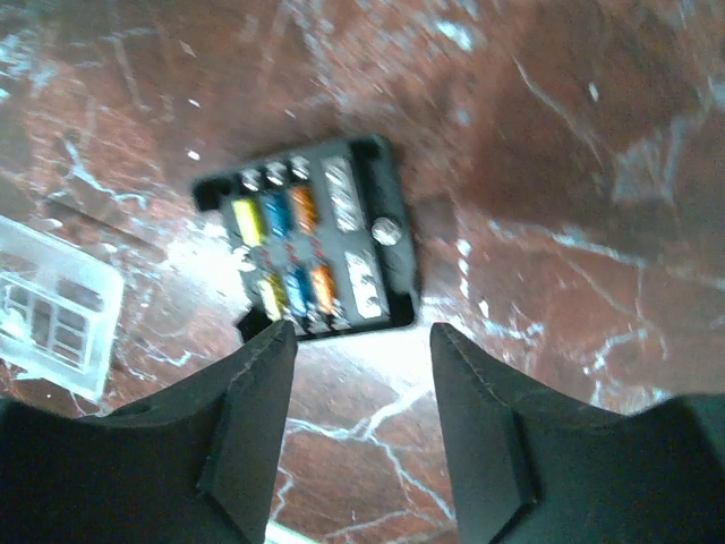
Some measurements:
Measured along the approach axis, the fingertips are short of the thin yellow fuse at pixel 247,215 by 60 mm.
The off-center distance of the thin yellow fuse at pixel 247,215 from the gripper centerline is 45 mm left.
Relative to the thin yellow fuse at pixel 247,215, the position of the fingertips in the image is lower.
